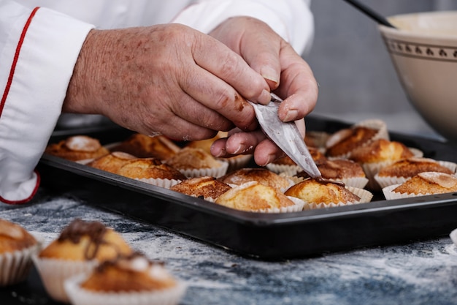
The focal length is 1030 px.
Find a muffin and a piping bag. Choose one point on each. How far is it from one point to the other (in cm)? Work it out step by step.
Muffin: pixel (77, 254), depth ≈ 66.3 cm
Piping bag: pixel (285, 136), depth ≈ 84.8 cm
Gap across the image ≈ 16.4 cm
Depth gap = 84.8 − 66.3 = 18.5 cm
Straight-line distance = √(gap across the image² + depth gap²) = √(16.4² + 18.5²) = 24.7 cm
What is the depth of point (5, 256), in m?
0.675
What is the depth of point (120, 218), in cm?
85.9
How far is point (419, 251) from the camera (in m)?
0.777
